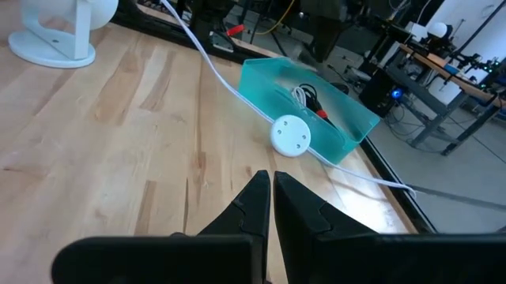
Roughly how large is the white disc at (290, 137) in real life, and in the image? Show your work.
True span ≈ 6.8 cm
Opposite edges: (290, 115), (290, 156)
Span in the image = 156 - 115 = 41 px
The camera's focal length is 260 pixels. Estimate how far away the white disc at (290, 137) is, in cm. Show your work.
Distance from the camera = focal length * true span / span in the image = 260 * 6.8 / 41 = 43.1 cm
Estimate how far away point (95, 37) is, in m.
0.470
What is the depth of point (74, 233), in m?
0.213
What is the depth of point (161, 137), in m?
0.339
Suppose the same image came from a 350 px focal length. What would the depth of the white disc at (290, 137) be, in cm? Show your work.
Distance from the camera = focal length * true span / span in the image = 350 * 6.8 / 41 = 58.0 cm
